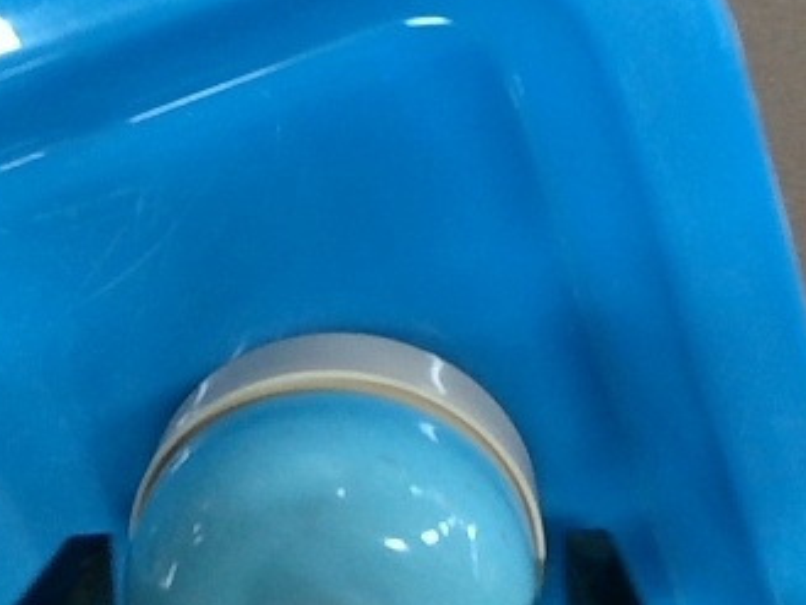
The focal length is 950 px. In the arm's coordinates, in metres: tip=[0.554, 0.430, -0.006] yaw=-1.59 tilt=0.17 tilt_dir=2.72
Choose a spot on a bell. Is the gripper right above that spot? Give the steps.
Bell: pixel (334, 571)
Spot straight below the gripper: (337, 564)
Gap right in the picture ≈ 0.004 m
Gap up in the picture ≈ 0.027 m
Picture right, in the arm's axes = (cos(yaw), sin(yaw)) = (cos(-1.59), sin(-1.59)) = (-0.019, -1.000)
Picture up, in the arm's axes = (-sin(yaw), cos(yaw)) = (1.000, -0.019)
Move = gap right * picture right + gap up * picture up = 0.004 * (-0.019, -1.000) + 0.027 * (1.000, -0.019) = (0.027, -0.005) m
New position = tip + move = (0.554, 0.430) + (0.027, -0.005) = (0.581, 0.425) m
Length of the move = sqrt(0.027^2 + (-0.005)^2) = 0.027 m
Lined up (within 0.02 m)? 0.027 >= 0.02, so no
